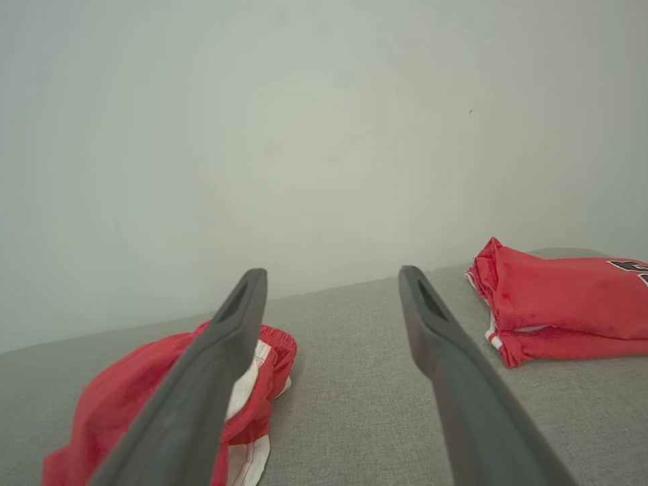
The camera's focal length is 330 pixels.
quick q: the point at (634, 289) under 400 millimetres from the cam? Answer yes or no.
yes
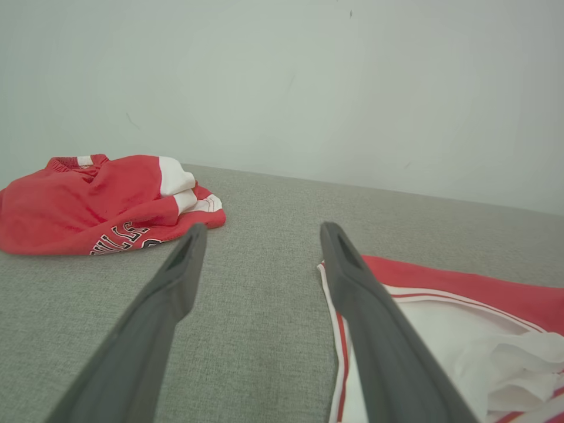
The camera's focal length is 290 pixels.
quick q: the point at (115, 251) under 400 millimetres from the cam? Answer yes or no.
yes
